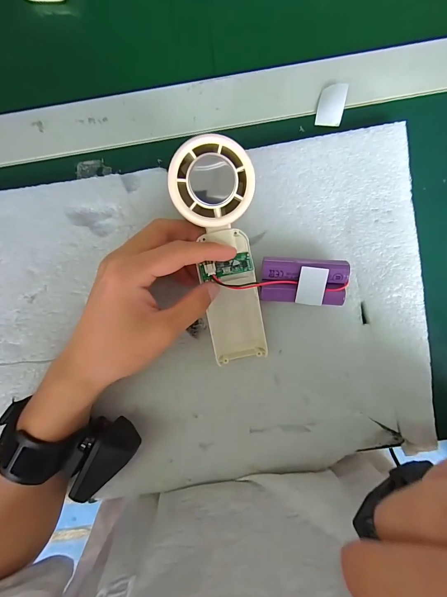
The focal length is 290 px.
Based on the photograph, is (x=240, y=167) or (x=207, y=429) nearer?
(x=240, y=167)

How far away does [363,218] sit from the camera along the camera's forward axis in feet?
0.79

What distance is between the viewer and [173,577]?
0.605 ft

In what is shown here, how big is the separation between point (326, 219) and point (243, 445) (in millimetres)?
207

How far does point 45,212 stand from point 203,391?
0.658 ft

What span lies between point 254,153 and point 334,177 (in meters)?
0.07

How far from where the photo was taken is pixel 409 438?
0.860ft

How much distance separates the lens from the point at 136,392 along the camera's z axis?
257 mm

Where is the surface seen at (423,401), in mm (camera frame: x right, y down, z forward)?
(177, 92, 260)

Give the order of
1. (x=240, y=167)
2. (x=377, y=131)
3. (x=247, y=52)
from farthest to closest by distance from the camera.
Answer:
(x=247, y=52) → (x=377, y=131) → (x=240, y=167)

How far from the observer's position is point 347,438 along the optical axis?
0.853 ft

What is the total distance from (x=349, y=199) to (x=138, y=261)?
0.578 ft

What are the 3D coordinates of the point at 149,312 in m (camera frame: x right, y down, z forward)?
(-0.048, 0.009, 0.190)

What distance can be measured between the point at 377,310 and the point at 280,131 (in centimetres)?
17.1

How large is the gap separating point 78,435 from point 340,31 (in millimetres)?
740

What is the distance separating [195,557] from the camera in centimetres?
19.7

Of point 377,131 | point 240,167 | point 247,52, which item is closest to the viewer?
point 240,167

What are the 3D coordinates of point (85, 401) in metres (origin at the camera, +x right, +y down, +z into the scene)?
(-0.093, 0.070, 0.199)

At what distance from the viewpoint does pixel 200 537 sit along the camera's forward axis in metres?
0.21

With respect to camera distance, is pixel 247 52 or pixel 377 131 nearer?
pixel 377 131

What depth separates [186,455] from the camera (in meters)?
0.26

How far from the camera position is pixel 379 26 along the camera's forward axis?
0.51m
